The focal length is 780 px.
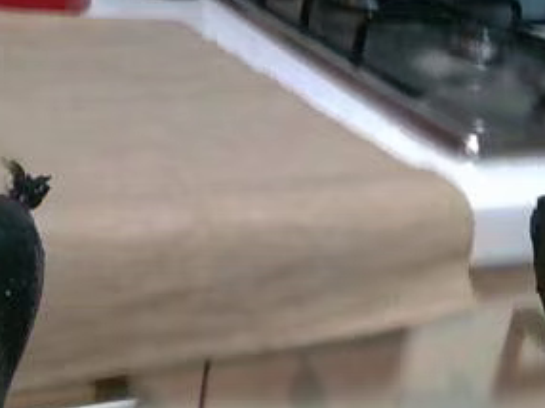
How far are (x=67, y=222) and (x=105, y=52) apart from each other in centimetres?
23.8

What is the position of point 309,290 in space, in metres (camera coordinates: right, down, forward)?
(0.016, 0.037, 0.340)

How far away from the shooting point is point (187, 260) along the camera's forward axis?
1.026 feet

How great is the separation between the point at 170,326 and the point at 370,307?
9.2 centimetres

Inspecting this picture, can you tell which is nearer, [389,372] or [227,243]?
[227,243]

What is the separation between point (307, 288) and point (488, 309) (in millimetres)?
136

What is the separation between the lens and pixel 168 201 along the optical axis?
31.9 centimetres

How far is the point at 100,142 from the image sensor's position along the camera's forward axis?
1.192 ft

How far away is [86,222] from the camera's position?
0.298 meters

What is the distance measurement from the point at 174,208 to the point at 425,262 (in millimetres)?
119

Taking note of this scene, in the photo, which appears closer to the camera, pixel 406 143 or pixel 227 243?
pixel 227 243

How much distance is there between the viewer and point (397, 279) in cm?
35.5

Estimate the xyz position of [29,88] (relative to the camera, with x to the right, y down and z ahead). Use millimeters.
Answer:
(-134, -63, 415)

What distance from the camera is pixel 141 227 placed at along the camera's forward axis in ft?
1.000

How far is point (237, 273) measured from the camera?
1.060 feet

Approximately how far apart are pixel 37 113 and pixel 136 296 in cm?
12.8

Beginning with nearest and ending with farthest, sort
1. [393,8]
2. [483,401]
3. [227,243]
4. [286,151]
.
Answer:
[227,243] → [286,151] → [483,401] → [393,8]

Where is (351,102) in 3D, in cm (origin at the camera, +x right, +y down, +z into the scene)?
(4.9, -6.3, 48.1)

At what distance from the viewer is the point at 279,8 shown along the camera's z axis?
680mm

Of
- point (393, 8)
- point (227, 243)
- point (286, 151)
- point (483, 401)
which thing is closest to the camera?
point (227, 243)

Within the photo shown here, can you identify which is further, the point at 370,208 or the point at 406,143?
the point at 406,143

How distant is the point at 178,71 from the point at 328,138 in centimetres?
12.6

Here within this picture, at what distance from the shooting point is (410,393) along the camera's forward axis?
0.435 m
